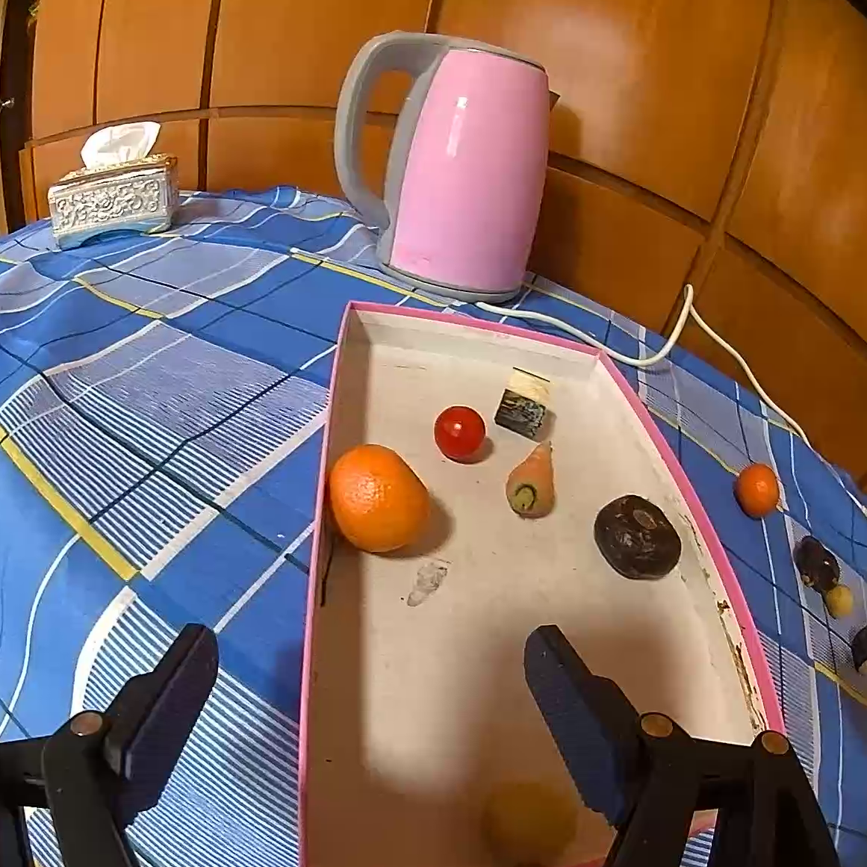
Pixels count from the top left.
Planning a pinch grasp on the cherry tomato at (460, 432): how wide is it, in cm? Approximately 2.6 cm.
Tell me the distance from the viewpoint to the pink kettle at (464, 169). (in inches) Approximately 11.3 in.
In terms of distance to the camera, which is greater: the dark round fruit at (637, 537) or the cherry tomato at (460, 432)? The cherry tomato.
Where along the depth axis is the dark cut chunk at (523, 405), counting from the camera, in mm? Approximately 230 mm.
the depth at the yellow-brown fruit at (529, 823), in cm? Approximately 11.7 cm.
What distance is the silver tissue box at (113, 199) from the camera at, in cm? Approximately 41.2 cm.
